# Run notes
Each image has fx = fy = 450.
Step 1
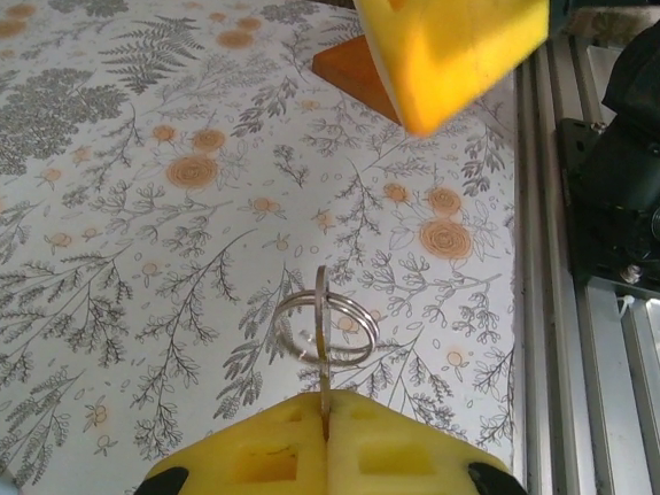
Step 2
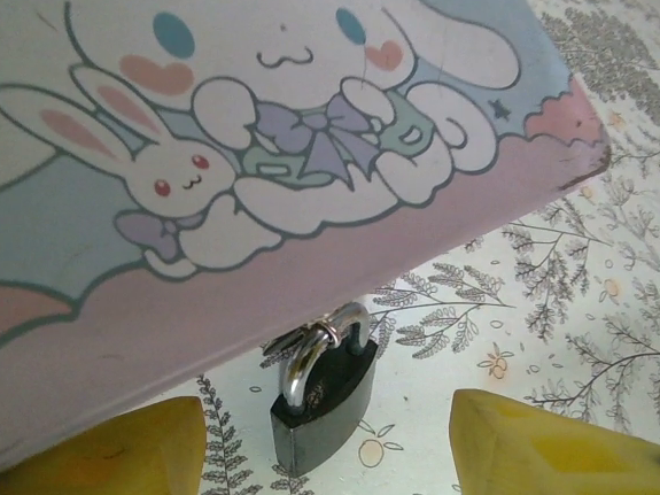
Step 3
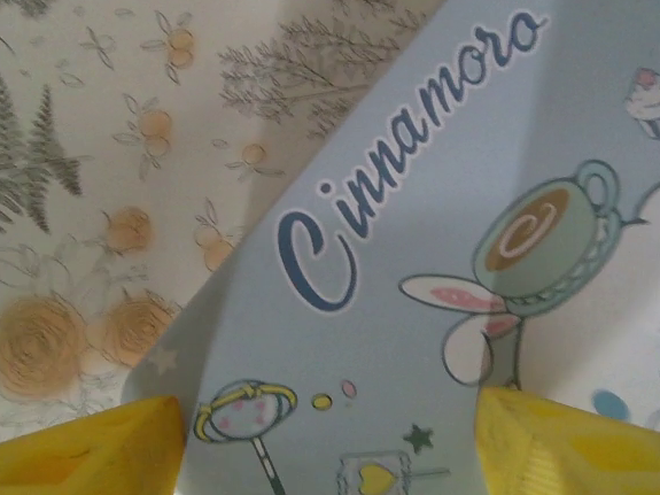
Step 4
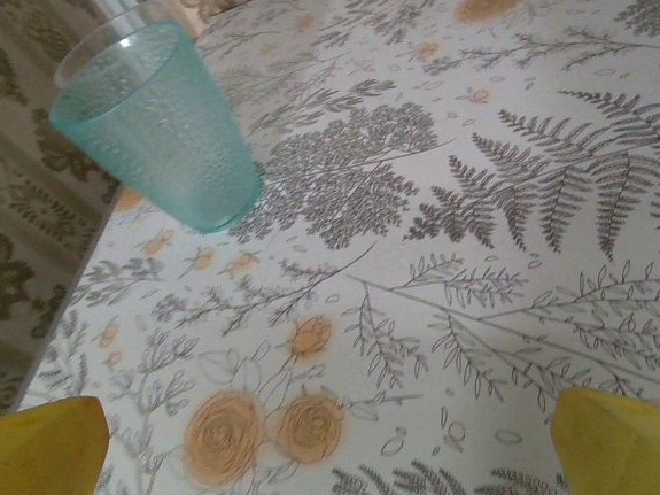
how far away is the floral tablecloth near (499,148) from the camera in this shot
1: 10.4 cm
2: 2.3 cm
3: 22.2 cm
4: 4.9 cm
3

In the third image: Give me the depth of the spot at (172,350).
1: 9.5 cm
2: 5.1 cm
1

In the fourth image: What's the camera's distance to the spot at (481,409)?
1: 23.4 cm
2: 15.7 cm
2

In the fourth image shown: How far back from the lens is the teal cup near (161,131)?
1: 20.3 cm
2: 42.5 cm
1

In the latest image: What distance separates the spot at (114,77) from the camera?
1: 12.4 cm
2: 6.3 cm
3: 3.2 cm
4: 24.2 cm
4

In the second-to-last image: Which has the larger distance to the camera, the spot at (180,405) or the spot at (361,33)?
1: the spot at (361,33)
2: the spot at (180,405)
1

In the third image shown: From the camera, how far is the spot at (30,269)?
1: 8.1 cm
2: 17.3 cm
2

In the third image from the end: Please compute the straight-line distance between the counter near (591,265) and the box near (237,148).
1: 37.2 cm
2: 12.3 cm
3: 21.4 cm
3

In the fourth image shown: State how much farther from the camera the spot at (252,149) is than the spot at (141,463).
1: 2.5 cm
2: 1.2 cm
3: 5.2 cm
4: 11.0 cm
4

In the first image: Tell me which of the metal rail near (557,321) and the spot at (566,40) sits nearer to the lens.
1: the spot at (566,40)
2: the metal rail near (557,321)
2

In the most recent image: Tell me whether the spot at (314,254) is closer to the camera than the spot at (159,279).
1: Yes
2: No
1

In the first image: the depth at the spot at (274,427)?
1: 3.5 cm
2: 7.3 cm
2

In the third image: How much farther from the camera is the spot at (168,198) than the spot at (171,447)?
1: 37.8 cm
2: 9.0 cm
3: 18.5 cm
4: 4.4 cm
2

